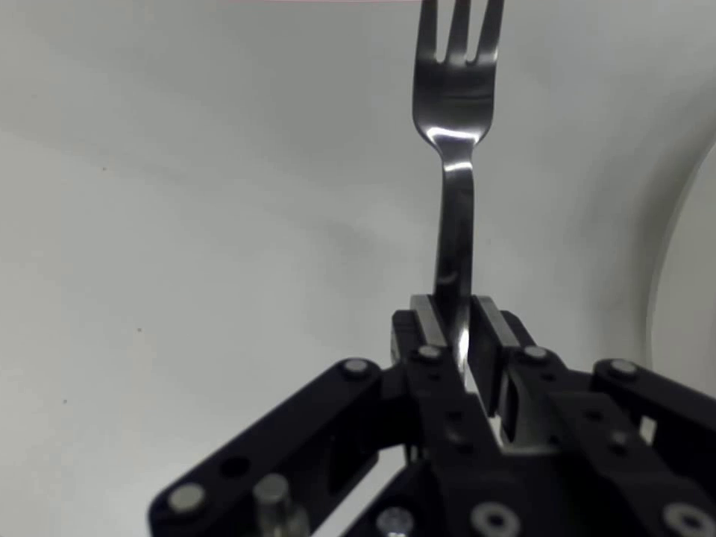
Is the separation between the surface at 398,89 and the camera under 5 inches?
Nope
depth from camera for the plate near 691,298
9.4 inches
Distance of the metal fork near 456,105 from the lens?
6.5 inches
